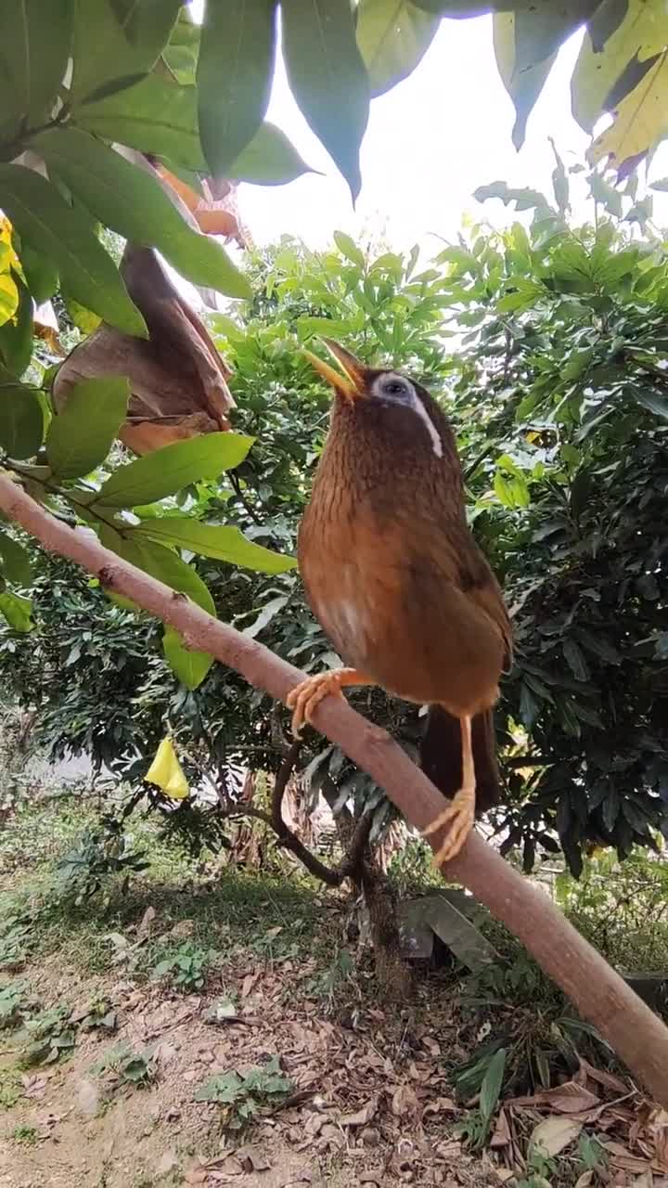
The depth at the bird at (x=405, y=581) is 32.4 centimetres.
In the real scene, the bird at (x=405, y=581) and the surface at (x=406, y=532) are separated by 1.8 centimetres, point to point.
The estimated depth of the surface at (x=424, y=615) from the camera is 32.7 centimetres.
Relative to the camera, the surface at (x=377, y=574) sits at a depth of 32.3 centimetres.
